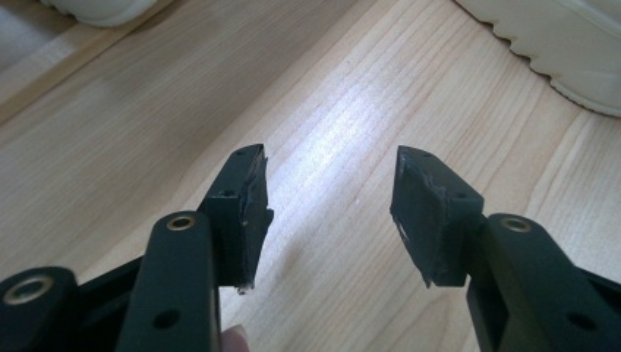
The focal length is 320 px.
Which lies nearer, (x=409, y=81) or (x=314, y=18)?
(x=409, y=81)

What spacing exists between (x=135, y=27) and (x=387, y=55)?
0.517 feet

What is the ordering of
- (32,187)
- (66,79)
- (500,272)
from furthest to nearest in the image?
1. (66,79)
2. (32,187)
3. (500,272)

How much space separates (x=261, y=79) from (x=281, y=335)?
0.130 meters

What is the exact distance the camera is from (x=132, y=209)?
0.149 meters

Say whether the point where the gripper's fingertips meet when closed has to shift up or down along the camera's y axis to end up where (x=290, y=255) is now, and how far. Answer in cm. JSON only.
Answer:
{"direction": "down", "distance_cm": 3.3}

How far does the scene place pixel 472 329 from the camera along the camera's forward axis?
12.5cm

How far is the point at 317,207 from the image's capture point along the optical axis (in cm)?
14.7

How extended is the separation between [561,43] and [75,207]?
0.252 meters

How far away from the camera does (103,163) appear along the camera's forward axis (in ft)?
0.523

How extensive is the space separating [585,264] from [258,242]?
0.138 metres

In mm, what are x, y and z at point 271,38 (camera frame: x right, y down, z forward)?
(-24, -83, 193)

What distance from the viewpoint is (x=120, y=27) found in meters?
0.193

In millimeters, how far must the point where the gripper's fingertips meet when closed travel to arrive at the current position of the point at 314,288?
50

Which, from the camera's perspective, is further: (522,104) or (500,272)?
(522,104)

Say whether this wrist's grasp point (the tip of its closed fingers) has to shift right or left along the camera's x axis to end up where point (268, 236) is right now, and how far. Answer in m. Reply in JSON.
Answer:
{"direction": "left", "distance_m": 0.028}

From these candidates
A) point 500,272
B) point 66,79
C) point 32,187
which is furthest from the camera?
point 66,79

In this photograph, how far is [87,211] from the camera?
0.149 m

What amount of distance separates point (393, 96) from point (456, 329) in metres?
0.115

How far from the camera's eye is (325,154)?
15.8cm

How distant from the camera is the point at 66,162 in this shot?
0.160 m

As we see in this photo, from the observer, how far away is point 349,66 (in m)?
0.182

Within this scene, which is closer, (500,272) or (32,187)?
(500,272)

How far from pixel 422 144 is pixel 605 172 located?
86 millimetres

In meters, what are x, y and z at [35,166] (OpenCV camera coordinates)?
(-0.139, -0.005, 0.160)

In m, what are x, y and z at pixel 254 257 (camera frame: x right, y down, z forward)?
(-0.016, 0.023, 0.091)

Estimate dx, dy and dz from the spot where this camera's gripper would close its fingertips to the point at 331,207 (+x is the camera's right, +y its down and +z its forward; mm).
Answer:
(0, 12, 35)
